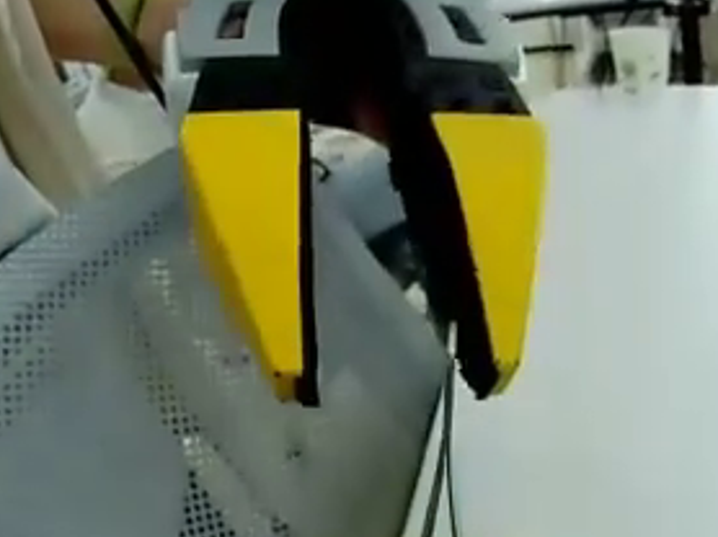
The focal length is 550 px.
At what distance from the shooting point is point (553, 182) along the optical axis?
0.417m

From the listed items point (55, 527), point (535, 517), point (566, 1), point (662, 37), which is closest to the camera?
point (55, 527)

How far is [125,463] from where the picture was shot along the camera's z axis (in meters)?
0.178

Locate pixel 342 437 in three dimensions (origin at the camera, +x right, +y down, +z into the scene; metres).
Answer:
(-0.008, 0.072, 0.225)

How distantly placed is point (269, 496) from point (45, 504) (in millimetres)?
88

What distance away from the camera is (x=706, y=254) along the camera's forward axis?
28.8cm

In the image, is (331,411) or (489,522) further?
(331,411)

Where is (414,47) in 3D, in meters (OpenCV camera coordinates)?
(0.011, -0.048, 0.111)

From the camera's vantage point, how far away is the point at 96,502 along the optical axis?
169 mm

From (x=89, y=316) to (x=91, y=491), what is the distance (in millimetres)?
64

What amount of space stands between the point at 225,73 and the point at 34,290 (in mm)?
122

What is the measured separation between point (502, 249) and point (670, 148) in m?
0.439

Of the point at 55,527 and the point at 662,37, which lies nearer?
the point at 55,527

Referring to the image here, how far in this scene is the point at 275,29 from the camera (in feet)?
0.367

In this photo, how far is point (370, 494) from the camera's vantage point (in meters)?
0.221

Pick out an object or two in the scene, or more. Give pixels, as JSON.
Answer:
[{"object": "tweezers", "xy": [450, 432]}]

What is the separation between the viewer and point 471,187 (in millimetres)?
87

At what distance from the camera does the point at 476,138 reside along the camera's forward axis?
0.092 meters
